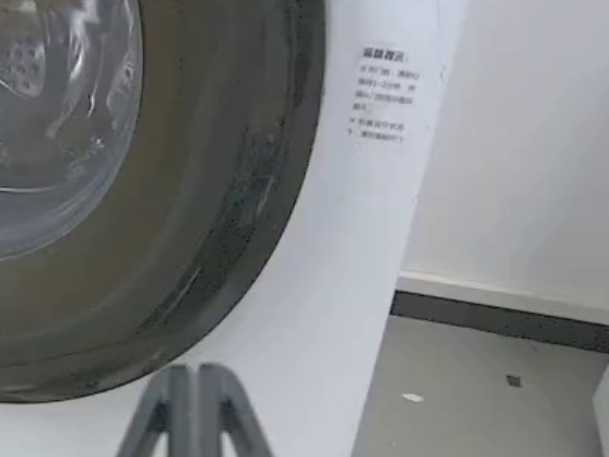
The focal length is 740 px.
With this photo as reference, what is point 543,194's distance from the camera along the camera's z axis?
96.3cm

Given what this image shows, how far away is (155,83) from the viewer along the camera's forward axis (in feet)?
1.262

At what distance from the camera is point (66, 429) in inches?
21.36

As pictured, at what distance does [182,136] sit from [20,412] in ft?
0.944

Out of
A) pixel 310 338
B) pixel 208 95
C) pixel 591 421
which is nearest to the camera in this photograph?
pixel 208 95

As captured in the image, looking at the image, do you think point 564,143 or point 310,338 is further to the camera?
point 564,143

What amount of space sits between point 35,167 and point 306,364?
8.83 inches

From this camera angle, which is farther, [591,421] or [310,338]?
[591,421]

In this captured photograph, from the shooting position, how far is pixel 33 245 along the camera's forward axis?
0.472 m

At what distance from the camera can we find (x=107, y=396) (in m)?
0.519

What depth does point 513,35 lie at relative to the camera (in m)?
0.889

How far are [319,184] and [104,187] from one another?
0.446ft

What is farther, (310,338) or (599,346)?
(599,346)

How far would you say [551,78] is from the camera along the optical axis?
0.903m

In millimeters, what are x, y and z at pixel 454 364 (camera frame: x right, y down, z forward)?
(195, 179, 992)

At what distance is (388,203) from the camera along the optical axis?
42.6cm

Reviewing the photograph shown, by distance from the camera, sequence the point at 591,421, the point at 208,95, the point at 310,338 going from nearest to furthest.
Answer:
the point at 208,95
the point at 310,338
the point at 591,421

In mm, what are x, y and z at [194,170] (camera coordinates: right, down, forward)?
(-58, -31, 394)

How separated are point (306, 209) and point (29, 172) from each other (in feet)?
0.643

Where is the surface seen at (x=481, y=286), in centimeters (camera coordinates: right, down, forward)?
(23.2, 8.0, 102.9)

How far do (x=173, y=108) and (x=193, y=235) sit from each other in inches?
2.70

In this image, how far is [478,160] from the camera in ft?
3.136

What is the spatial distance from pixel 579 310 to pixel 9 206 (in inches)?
30.47
